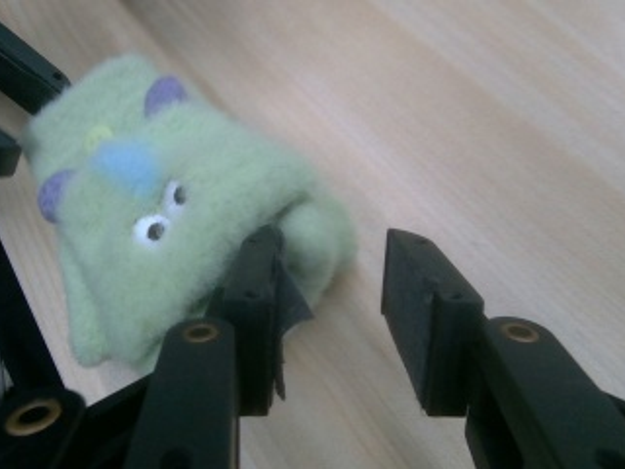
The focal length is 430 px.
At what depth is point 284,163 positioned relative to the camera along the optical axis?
0.096 m

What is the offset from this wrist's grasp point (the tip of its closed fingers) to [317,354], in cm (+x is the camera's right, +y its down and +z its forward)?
(-0.2, 3.2, 2.4)

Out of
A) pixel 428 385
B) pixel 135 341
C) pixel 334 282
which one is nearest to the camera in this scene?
pixel 428 385

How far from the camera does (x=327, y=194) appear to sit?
0.510ft

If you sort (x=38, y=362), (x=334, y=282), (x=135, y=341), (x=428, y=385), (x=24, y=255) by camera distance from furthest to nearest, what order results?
(x=38, y=362) → (x=24, y=255) → (x=334, y=282) → (x=135, y=341) → (x=428, y=385)

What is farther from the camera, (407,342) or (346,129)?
(346,129)

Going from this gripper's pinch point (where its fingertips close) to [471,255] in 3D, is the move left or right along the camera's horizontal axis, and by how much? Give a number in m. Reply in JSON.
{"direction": "right", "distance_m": 0.048}

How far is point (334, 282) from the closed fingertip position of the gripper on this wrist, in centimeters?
3.4

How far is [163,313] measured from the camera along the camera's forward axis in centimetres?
9.4

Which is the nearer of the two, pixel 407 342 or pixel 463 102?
pixel 407 342

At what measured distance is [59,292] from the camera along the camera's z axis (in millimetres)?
157

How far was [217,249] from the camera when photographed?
0.095m

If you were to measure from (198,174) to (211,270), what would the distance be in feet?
0.107

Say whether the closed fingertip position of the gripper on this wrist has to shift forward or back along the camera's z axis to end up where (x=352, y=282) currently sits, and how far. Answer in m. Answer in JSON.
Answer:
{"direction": "forward", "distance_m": 0.031}

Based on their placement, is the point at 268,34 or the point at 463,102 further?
the point at 268,34

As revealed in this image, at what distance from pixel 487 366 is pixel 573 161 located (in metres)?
0.115

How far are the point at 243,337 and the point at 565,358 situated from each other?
0.048 m

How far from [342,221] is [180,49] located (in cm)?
12.0

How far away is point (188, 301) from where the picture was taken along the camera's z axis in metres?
0.094

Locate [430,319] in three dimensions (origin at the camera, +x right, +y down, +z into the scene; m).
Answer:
(0.019, 0.014, 0.071)

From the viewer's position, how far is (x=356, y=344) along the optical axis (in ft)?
0.446

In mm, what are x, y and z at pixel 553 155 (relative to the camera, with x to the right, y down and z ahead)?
(84, -28, 152)

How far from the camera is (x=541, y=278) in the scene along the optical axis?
0.136 m

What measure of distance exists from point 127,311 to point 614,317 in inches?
5.38

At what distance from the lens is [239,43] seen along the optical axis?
0.630 feet

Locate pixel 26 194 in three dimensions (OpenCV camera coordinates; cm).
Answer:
(-12.4, -1.7, 17.7)

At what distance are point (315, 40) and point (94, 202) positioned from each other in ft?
0.393
